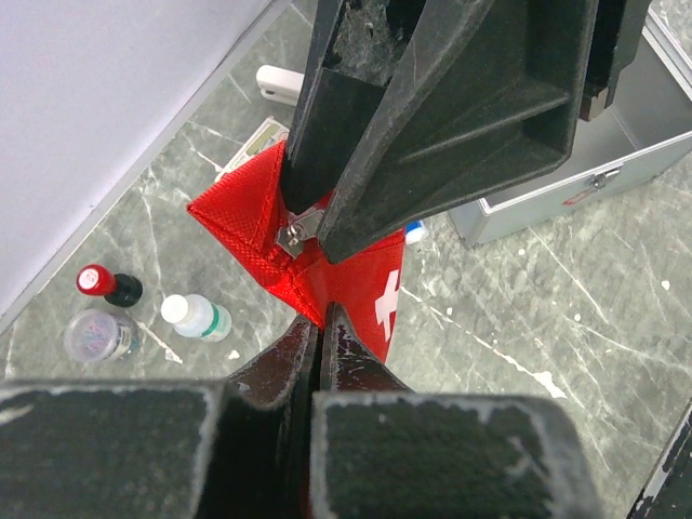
Which one is closer to the lens, the red-capped bottle near 121,289 or the white bottle near 196,318, in this image?
Answer:
That's the white bottle.
Is the white bottle near 196,318 more than 1.3 in wide, edge to edge?
Answer:
yep
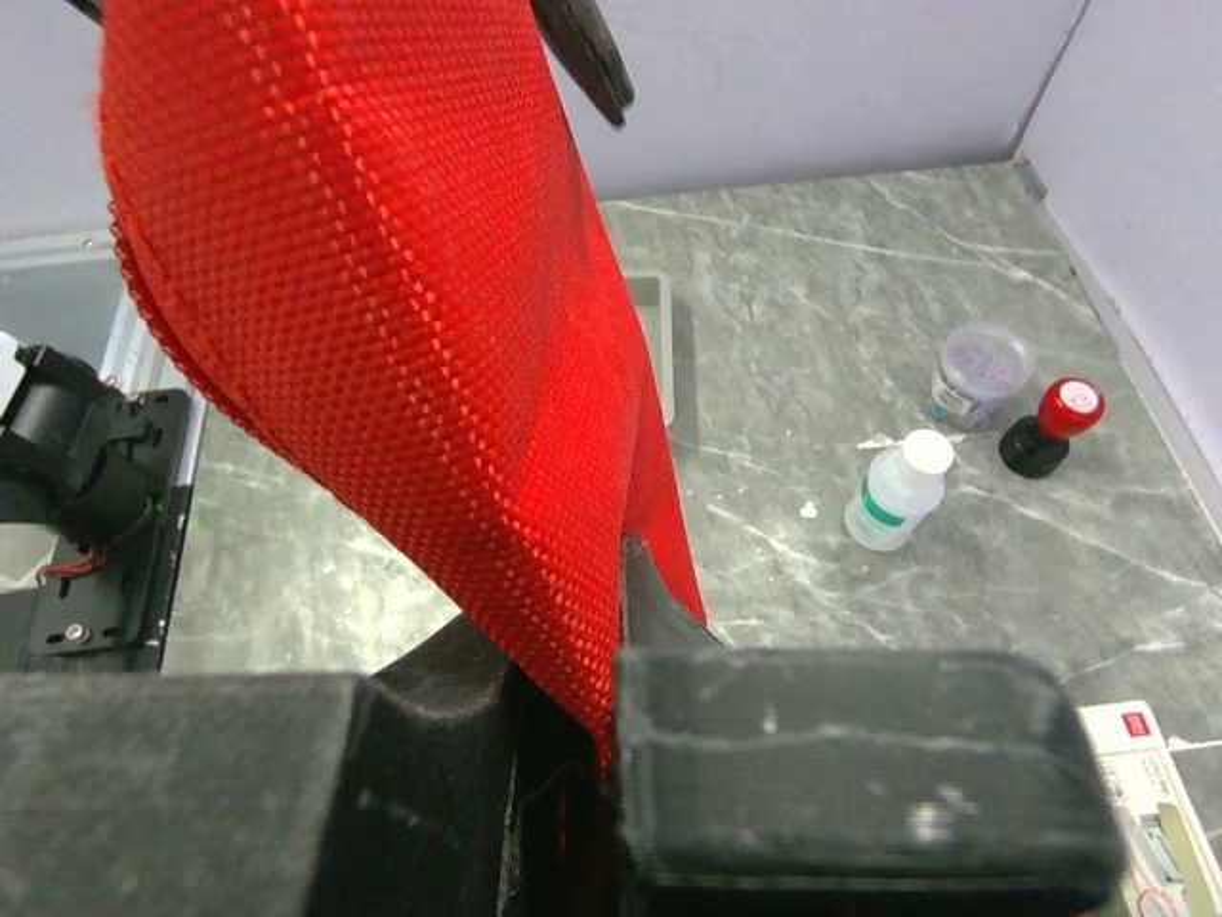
Which one is closer to the lens, the white bottle near 902,491 or the red-capped bottle near 1033,447, in this image?
Answer:
That's the white bottle.
